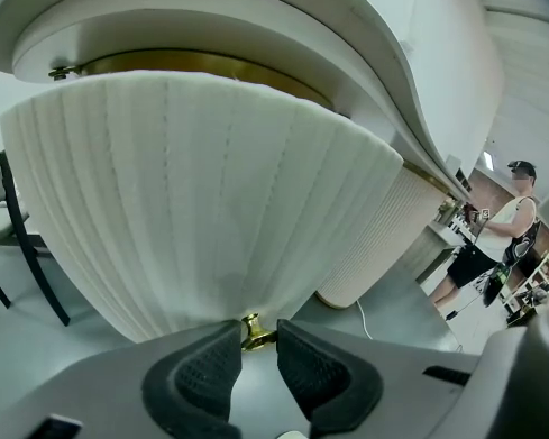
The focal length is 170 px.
Operator: Compute the depth of point 368,266 in camera coordinates. Round it.
Robot: 67cm
Operator: Check whether point 323,337 lies at a greater depth than point 230,308. Yes or no?
Robot: no
Operator: Is the distance from the camera to point 396,274 greater than the distance to point 303,339? Yes or no?
Robot: yes
Operator: How far does point 293,323 lie from the point of view of this shot? Round it.
Robot: 8cm
